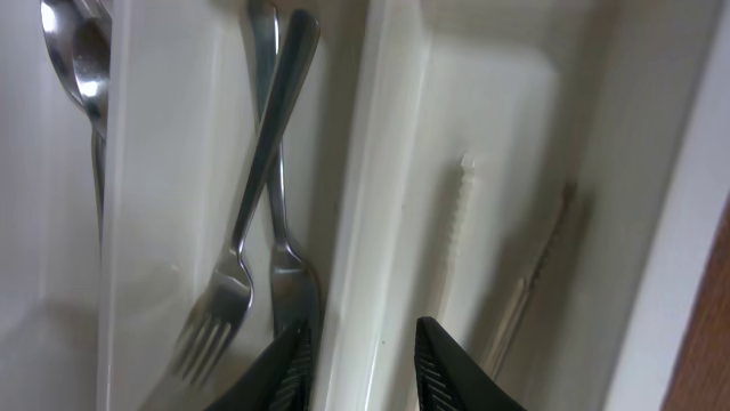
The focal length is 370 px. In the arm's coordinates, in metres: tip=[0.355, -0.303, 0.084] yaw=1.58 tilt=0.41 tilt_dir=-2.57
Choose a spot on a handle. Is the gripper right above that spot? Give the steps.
Handle: at (302, 34)
Where the gripper would land: (405, 257)
Error right in the image ≈ -0.050 m
Error up in the image ≈ 0.105 m
Image right, in the arm's axes = (cos(yaw), sin(yaw)) = (cos(1.58), sin(1.58)) = (-0.009, 1.000)
Image up, in the arm's axes = (-sin(yaw), cos(yaw)) = (-1.000, -0.009)
Move = error right × image right + error up × image up = -0.050 × (-0.009, 1.000) + 0.105 × (-1.000, -0.009) = (-0.105, -0.051) m
Target = tip + move = (0.355, -0.303) + (-0.105, -0.051) = (0.250, -0.354) m
Distance to move = √((-0.105)² + (-0.051)²) = 0.117 m
Lined up (within 0.02 m)? 0.117 ≥ 0.02, so no
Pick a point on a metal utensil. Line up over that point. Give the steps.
Metal utensil: at (217, 315)
Where the gripper would land: (405, 257)
Error right in the image ≈ -0.103 m
Error up in the image ≈ -0.038 m
Image right, in the arm's axes = (cos(yaw), sin(yaw)) = (cos(1.58), sin(1.58)) = (-0.009, 1.000)
Image up, in the arm's axes = (-sin(yaw), cos(yaw)) = (-1.000, -0.009)
Move = error right × image right + error up × image up = -0.103 × (-0.009, 1.000) + (-0.038) × (-1.000, -0.009) = (0.039, -0.103) m
Target = tip + move = (0.355, -0.303) + (0.039, -0.103) = (0.394, -0.406) m
Distance to move = √(0.039² + (-0.103)²) = 0.110 m
Lined up already (within 0.02 m)? 0.110 ≥ 0.02, so no
